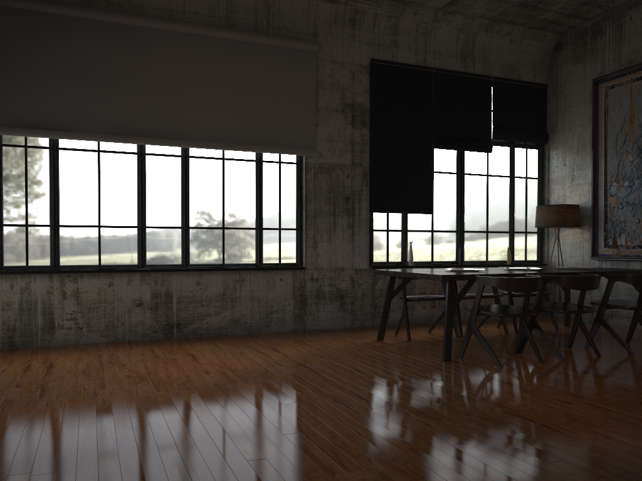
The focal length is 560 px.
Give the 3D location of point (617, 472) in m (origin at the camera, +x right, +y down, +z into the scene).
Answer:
(1.74, 1.26, 3.25)

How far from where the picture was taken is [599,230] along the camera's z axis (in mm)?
9488

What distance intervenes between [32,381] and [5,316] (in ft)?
7.07

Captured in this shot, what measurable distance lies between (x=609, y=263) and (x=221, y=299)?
6.48m

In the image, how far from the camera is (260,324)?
8469mm

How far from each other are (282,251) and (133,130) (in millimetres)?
2776

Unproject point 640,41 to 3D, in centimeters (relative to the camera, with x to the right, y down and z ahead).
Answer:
(508, -346, 883)

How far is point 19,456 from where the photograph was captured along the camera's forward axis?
3.50m

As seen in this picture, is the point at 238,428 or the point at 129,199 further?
the point at 129,199

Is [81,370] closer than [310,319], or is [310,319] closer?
[81,370]

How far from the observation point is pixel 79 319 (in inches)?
295

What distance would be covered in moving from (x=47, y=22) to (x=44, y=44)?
0.97ft

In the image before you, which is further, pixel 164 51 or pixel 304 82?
pixel 304 82

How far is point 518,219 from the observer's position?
34.4ft

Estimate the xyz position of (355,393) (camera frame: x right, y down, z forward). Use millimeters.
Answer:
(314, 1216, 5017)

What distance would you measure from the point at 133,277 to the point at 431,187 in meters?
5.13

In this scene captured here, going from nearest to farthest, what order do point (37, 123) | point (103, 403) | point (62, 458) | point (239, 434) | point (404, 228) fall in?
point (62, 458)
point (239, 434)
point (103, 403)
point (37, 123)
point (404, 228)

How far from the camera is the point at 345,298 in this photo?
9.01 m

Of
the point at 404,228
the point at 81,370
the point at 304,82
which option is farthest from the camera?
the point at 404,228

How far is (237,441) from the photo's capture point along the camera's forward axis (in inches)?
148

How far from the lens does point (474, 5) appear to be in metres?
9.08

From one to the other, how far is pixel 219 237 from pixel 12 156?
290 centimetres

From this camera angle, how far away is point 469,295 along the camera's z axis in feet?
27.4
